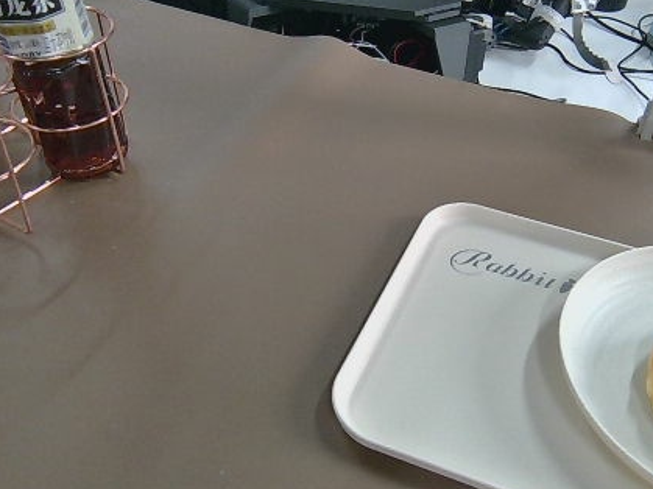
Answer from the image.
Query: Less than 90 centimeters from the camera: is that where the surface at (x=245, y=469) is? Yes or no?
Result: yes
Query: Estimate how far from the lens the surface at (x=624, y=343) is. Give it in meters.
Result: approx. 0.449 meters
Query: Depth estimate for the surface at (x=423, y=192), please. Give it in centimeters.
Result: approx. 57.1 centimeters
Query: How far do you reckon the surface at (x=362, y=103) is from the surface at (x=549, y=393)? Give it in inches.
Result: approx. 13.5 inches
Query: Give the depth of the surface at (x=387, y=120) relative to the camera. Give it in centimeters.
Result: approx. 64.6 centimeters
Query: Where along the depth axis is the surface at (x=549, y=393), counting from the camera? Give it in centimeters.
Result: approx. 42.7 centimeters
